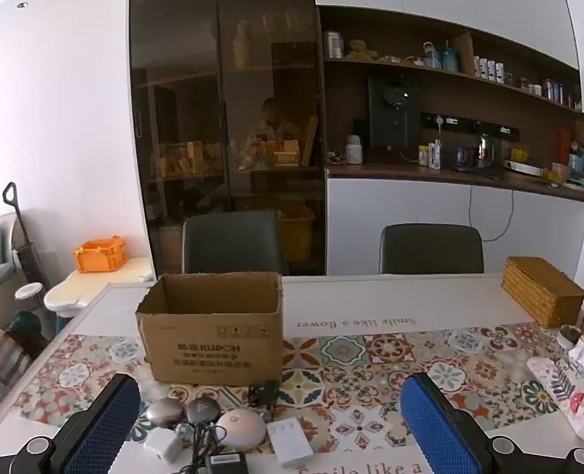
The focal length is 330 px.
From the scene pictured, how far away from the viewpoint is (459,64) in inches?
55.48

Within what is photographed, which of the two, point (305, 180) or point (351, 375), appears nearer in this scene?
point (351, 375)

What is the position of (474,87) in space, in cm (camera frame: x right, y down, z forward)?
(103.8, -88.7, 152.8)

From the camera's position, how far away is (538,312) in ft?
2.14

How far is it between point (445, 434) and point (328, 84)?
1728 millimetres

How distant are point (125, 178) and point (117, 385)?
6.308ft

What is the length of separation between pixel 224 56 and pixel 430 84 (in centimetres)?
106.5

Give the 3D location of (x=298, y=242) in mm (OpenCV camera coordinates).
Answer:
(33, 28, 1580)

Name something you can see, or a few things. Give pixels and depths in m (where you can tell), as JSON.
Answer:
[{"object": "tissue pack", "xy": [574, 392]}, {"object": "white flat box", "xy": [289, 442], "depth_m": 0.385}, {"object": "woven box", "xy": [542, 291], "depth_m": 0.643}]

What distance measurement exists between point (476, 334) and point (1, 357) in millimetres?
1113

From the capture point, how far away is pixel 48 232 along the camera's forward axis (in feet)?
5.91

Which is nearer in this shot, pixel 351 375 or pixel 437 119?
pixel 351 375

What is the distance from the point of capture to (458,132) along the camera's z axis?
161.0cm

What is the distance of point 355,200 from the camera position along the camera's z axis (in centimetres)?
132.9

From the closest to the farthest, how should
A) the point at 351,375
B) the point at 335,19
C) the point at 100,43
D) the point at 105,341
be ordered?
the point at 351,375
the point at 105,341
the point at 335,19
the point at 100,43

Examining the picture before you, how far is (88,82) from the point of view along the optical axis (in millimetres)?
1547

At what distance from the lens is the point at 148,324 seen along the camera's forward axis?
46.3 cm

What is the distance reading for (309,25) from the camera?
4.066ft
